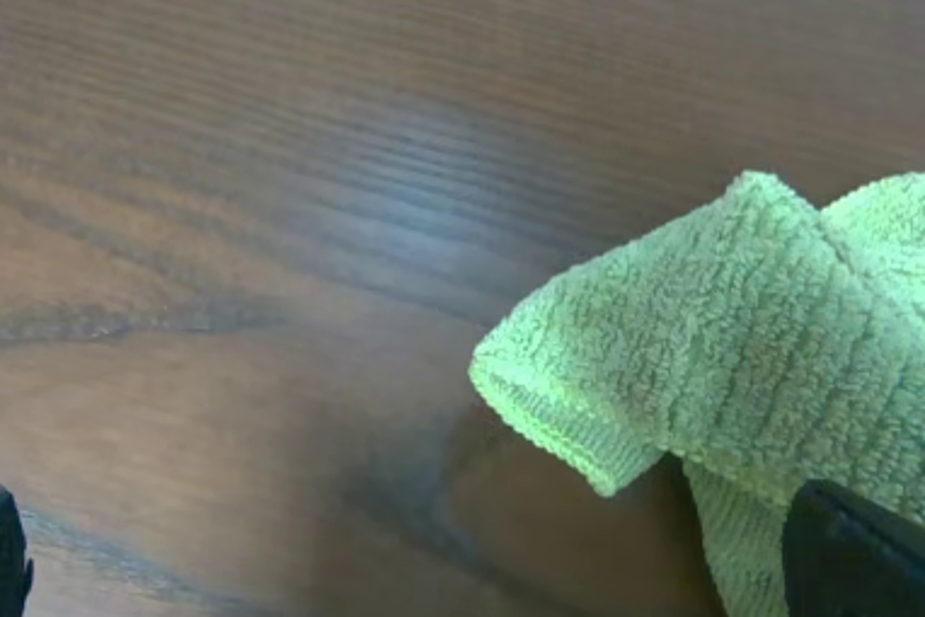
Distance from the jaw tips to the crumpled lime-green cloth at 836,359 along the approach axis in centimetres?
Answer:
Approx. 3.6 cm
The crumpled lime-green cloth at 836,359 is on the left or the right of the end effector?
Answer:
Right
